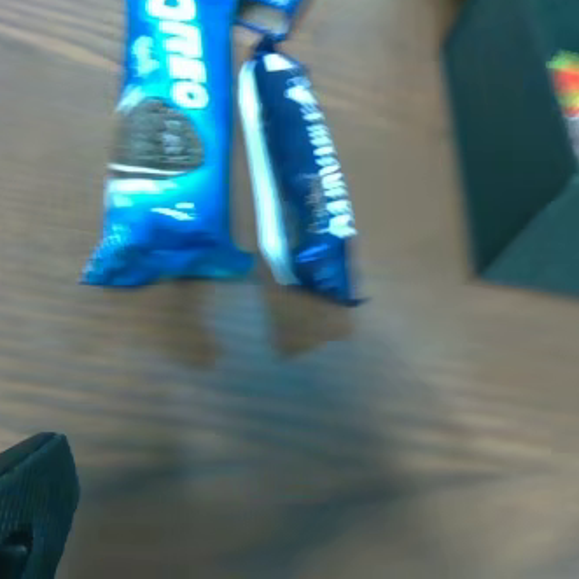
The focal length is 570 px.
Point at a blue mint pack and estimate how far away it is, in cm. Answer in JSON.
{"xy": [305, 214], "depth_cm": 22.9}
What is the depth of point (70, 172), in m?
0.24
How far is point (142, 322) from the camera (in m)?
0.21
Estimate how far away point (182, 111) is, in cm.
21.8
